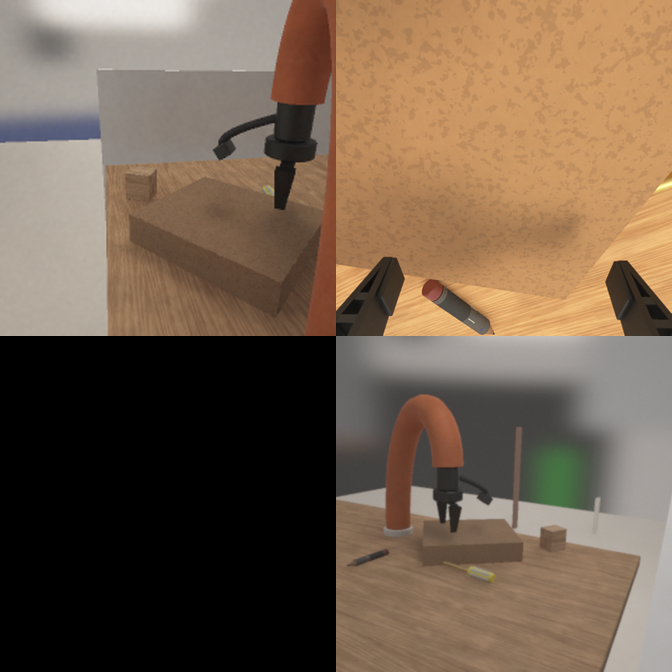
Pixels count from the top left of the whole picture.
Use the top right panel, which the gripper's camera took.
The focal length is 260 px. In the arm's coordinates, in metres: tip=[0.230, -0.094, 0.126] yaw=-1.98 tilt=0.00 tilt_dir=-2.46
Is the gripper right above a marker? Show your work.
Marker: pixel (456, 307)
Going straight down, the gripper lands at: (505, 217)
Error right in the picture: about -0.048 m
Error up in the picture: about -0.176 m
Picture right, in the arm's axes = (cos(yaw), sin(yaw)) = (cos(-1.98), sin(-1.98)) = (-0.398, -0.917)
Picture up, in the arm's axes = (-sin(yaw), cos(yaw)) = (0.917, -0.398)
Move = error right * picture right + error up * picture up = -0.048 * (-0.398, -0.917) + (-0.176) * (0.917, -0.398) = (-0.142, 0.114) m
New position = tip + move = (0.230, -0.094) + (-0.142, 0.114) = (0.088, 0.020) m
Distance to move = sqrt((-0.142)^2 + 0.114^2) = 0.182 m
Lined up (within 0.02 m)? 0.182 >= 0.02, so no
